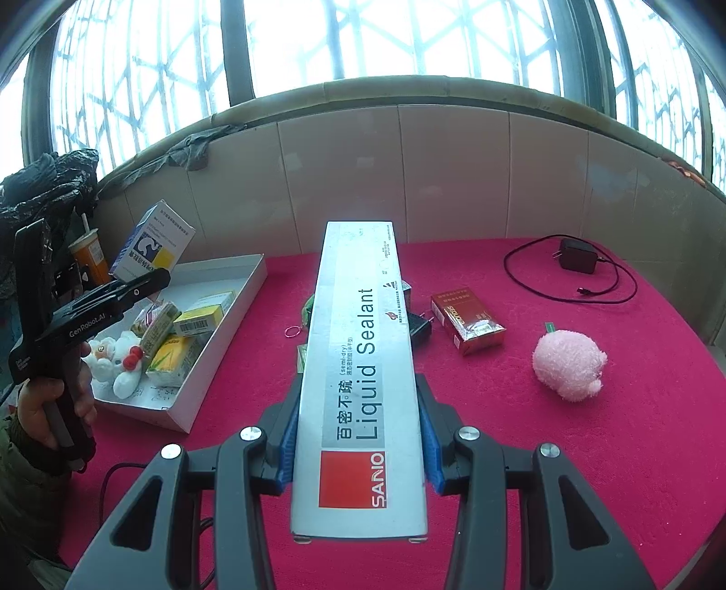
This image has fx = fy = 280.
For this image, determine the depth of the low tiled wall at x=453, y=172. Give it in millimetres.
About 419 millimetres from the camera.
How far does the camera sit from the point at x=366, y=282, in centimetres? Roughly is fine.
The depth is 14 centimetres.
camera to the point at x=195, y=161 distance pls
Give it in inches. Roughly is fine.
15 inches from the camera.
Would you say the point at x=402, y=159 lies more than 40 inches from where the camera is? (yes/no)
No.
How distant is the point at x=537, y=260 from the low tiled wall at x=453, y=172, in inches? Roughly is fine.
About 8 inches, straight-line.
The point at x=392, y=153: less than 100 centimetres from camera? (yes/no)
Yes.
